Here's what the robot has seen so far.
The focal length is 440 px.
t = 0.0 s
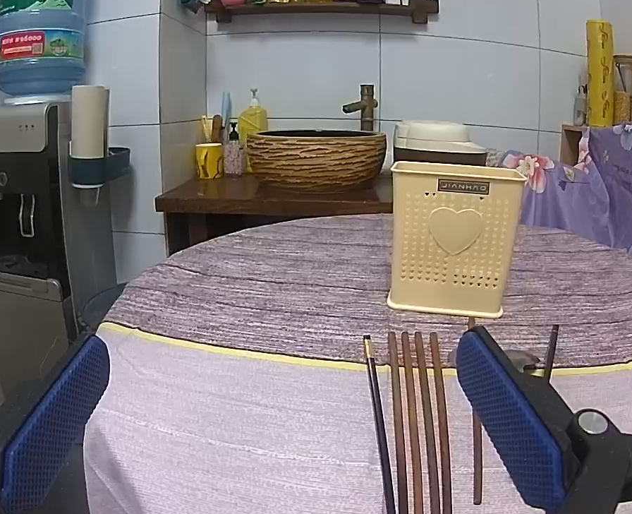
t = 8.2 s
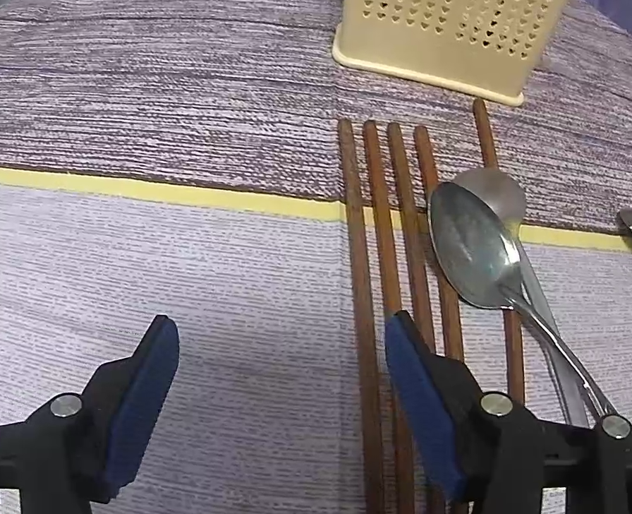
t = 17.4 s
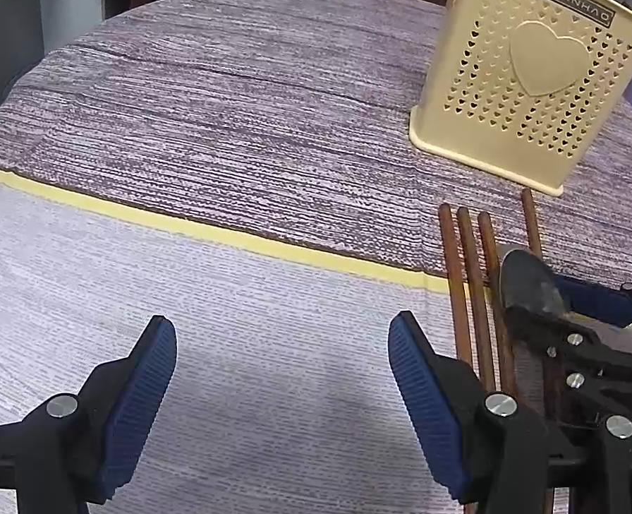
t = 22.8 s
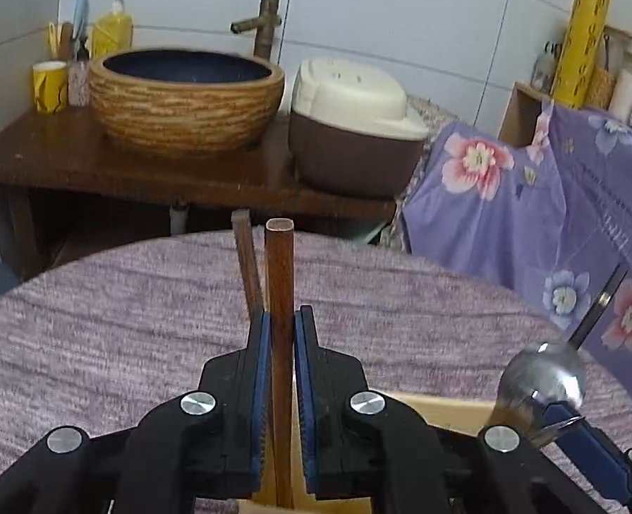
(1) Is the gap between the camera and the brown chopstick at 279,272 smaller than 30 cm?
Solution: Yes.
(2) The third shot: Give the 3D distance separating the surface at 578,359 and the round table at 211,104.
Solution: 27.4 cm.
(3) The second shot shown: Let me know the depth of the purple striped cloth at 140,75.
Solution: 22.8 cm.
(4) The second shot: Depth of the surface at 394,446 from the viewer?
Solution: 13.5 cm.
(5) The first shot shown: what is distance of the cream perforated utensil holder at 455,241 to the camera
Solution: 43.7 cm.
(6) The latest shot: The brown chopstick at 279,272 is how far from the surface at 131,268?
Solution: 39.5 cm.
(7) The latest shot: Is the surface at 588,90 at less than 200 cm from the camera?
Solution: Yes.
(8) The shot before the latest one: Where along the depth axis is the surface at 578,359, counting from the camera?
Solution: 14.5 cm.
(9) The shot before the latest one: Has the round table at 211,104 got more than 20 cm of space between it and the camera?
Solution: Yes.
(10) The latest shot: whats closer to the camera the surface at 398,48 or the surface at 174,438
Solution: The surface at 174,438.
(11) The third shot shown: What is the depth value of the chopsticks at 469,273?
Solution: 23.3 cm.
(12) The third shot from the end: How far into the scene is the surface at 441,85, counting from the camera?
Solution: 25.3 cm.
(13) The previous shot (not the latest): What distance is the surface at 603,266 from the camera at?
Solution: 26.1 cm.
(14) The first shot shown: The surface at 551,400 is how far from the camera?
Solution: 7.8 cm.
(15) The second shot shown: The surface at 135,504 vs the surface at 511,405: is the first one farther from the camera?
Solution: Yes.
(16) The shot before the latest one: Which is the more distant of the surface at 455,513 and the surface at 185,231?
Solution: The surface at 185,231.
